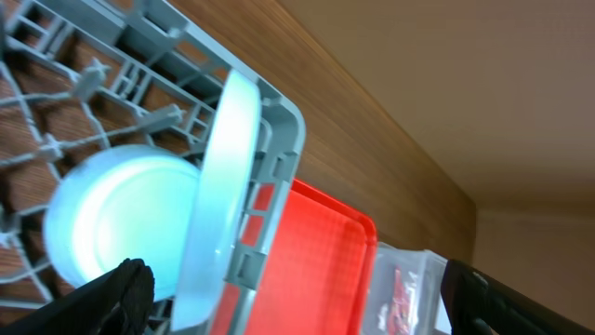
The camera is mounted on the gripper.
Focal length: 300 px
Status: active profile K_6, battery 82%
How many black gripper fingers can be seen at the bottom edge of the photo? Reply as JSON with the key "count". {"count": 2}
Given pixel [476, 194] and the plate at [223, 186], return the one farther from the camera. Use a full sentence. As for pixel [476, 194] and the plate at [223, 186], the farther away is pixel [476, 194].
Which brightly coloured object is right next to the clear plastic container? The red bin is right next to the clear plastic container.
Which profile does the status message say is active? K_6
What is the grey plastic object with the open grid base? It is a dish rack.
